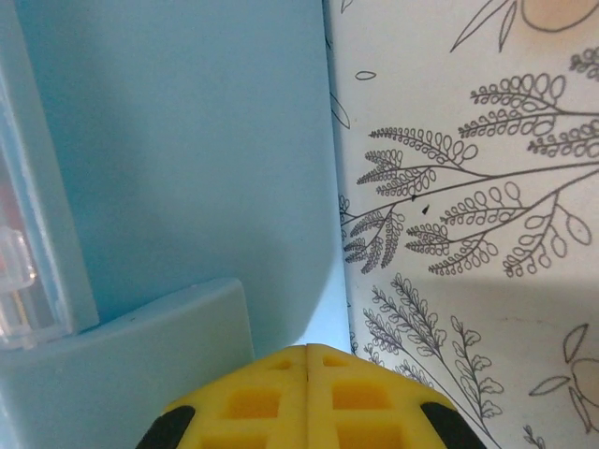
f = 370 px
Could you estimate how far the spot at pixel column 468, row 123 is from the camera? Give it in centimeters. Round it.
7 cm
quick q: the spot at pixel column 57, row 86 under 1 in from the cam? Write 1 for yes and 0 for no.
0
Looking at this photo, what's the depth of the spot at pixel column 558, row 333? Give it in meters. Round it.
0.06 m
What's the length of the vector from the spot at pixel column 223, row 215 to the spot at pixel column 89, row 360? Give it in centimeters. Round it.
4 cm
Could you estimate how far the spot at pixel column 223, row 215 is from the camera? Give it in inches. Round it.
3 in
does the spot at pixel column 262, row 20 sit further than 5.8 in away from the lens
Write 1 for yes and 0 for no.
0
